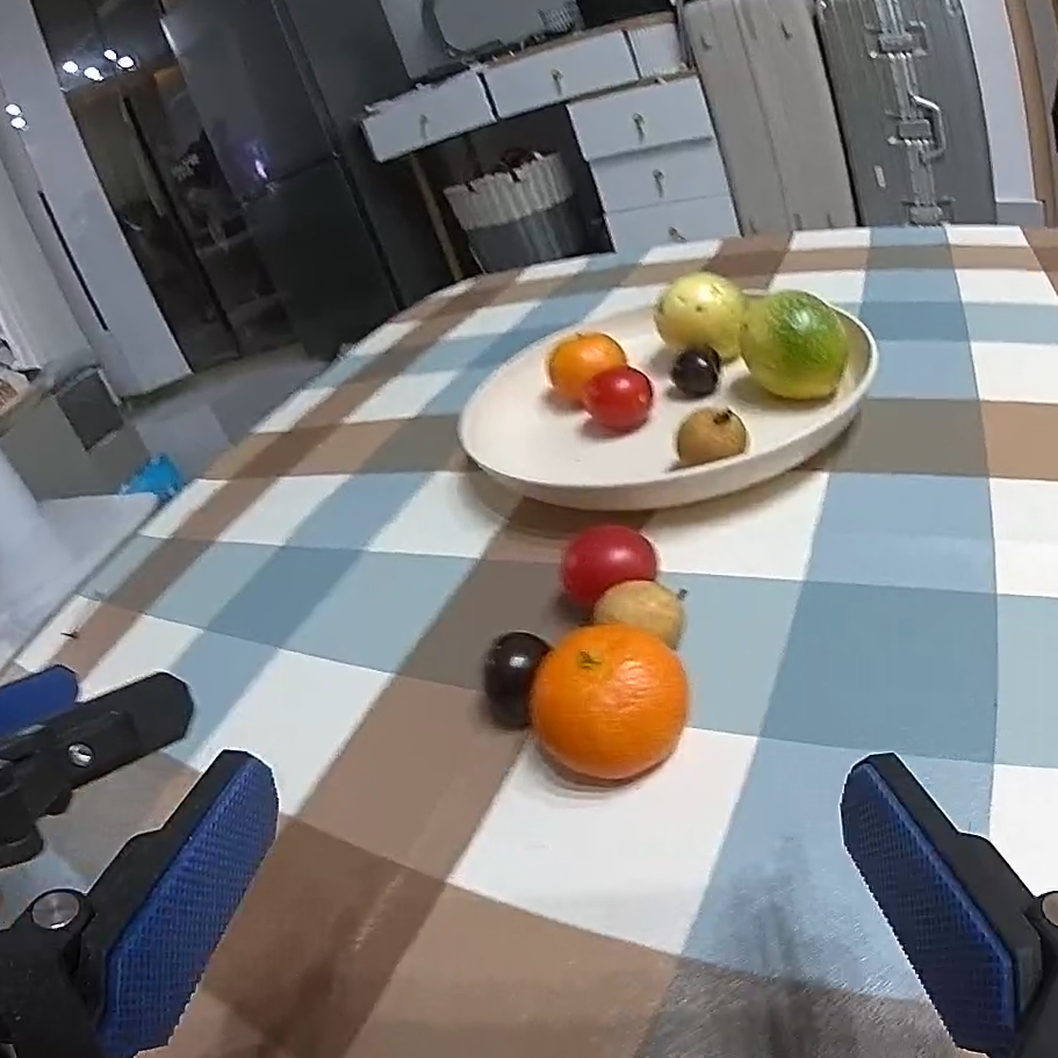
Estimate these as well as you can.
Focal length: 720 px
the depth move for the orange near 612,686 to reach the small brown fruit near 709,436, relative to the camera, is farther
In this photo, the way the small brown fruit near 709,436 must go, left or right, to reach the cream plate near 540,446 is left.
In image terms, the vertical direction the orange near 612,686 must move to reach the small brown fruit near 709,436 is up.
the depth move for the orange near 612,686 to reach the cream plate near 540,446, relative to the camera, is farther
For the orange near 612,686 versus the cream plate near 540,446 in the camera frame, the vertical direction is down.
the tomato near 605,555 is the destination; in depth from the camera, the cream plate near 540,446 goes closer
